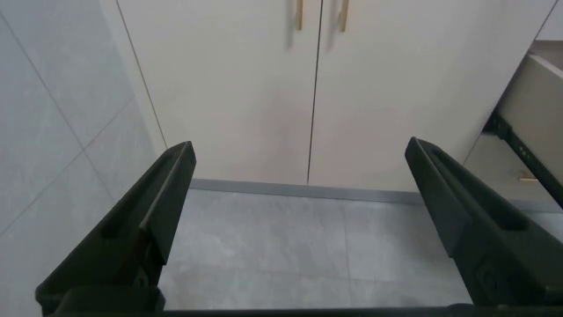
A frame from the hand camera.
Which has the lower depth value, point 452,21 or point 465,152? Point 452,21
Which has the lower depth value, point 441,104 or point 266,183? Point 441,104
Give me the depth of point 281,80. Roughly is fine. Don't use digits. Sixty-five centimetres
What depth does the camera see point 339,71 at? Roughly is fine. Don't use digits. Sixty-three centimetres
